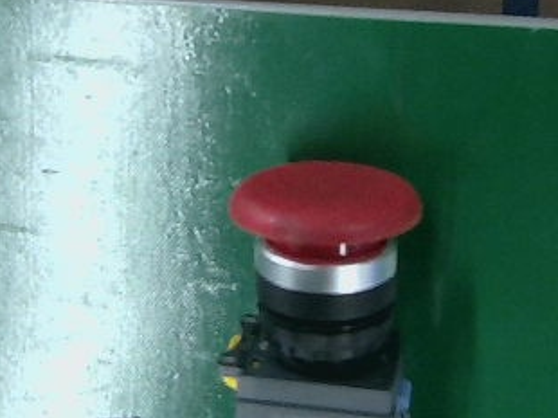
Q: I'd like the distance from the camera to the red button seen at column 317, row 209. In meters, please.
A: Roughly 0.166 m
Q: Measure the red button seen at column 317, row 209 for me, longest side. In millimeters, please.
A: Roughly 40 mm
